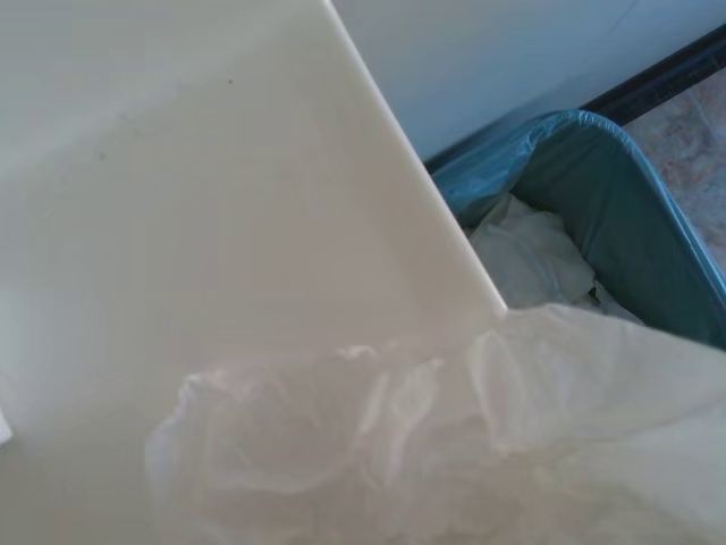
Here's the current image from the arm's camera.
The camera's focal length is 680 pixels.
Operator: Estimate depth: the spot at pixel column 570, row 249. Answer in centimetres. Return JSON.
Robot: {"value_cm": 82.0}
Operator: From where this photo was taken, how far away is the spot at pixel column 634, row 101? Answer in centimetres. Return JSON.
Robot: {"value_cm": 101.2}
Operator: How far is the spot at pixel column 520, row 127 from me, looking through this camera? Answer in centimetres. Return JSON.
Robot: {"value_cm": 62.8}
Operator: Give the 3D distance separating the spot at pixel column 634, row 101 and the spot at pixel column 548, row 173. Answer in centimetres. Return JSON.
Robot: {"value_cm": 37.0}
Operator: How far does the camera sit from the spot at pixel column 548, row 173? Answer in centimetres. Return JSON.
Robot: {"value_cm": 73.5}
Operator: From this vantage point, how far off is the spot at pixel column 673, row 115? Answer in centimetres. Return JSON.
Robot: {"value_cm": 101.4}
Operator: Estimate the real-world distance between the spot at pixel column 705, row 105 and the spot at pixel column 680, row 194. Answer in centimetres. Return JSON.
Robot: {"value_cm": 14.0}
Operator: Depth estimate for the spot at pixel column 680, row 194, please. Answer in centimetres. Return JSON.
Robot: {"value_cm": 100.8}
